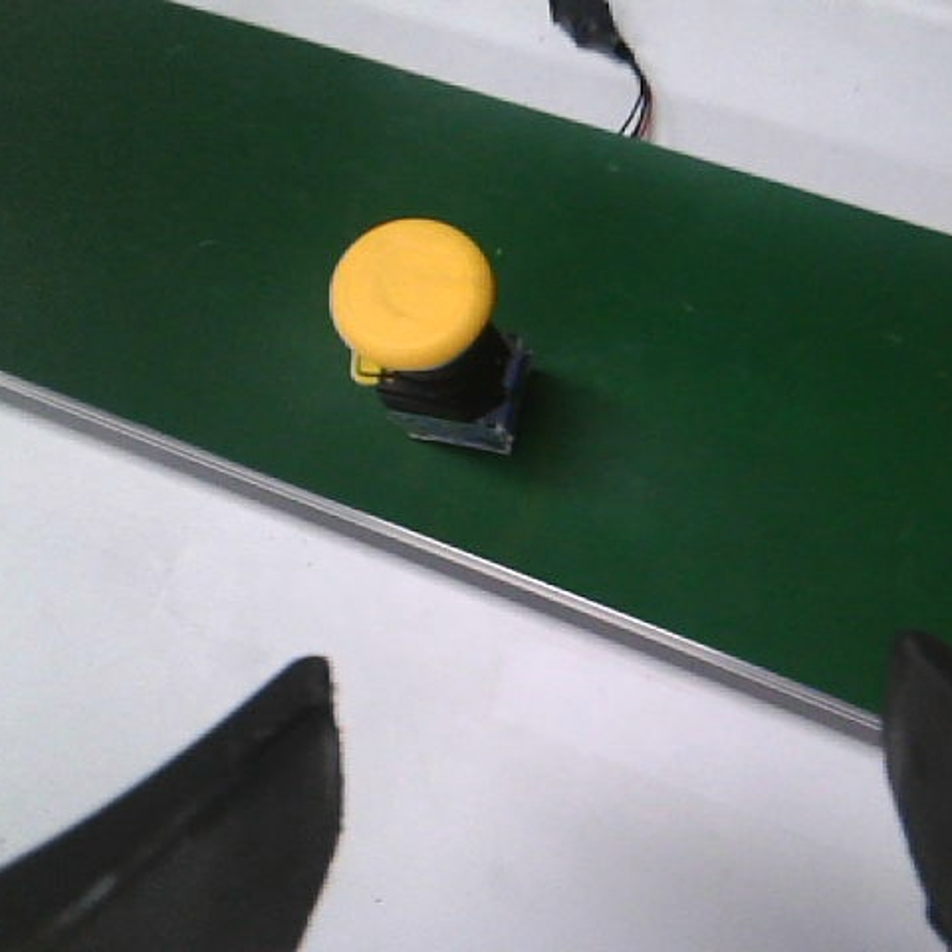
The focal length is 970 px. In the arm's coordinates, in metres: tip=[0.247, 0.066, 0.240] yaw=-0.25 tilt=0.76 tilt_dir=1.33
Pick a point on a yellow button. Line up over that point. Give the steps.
Yellow button: at (413, 286)
Going straight down, the gripper lands at: (632, 818)
Offset right in the image ≈ -0.046 m
Offset up in the image ≈ 0.104 m
Image right, in the arm's axes = (cos(yaw), sin(yaw)) = (cos(-0.25), sin(-0.25)) = (0.969, -0.247)
Image up, in the arm's axes = (-sin(yaw), cos(yaw)) = (0.247, 0.969)
Move = offset right × image right + offset up × image up = -0.046 × (0.969, -0.247) + 0.104 × (0.247, 0.969) = (-0.019, 0.112) m
Goal = tip + move = (0.247, 0.066) + (-0.019, 0.112) = (0.228, 0.178) m
Length of the move = √((-0.019)² + 0.112²) = 0.114 m
Lined up before the move (within 0.02 m)? 0.114 ≥ 0.02, so no
